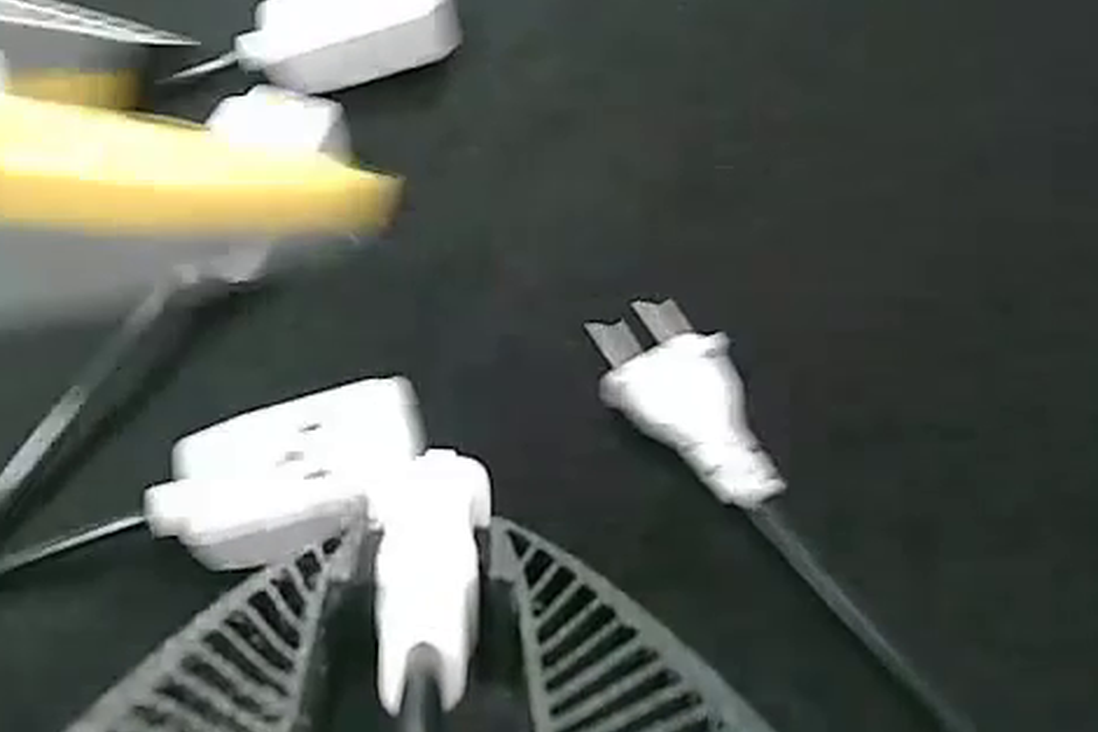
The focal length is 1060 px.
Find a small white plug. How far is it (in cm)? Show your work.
Pixel: (673, 389)
Endpoints: (638, 427), (740, 386)
Size in the image = √((740 − 638)² + (427 − 386)²) = 110 px
True size ≈ 2.4 cm
Distance = focal length × true size / size in the image = 1060 × 2.4 / 110 = 23.1 cm
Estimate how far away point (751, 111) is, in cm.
27.2
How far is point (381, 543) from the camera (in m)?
0.118
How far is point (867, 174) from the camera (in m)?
0.258
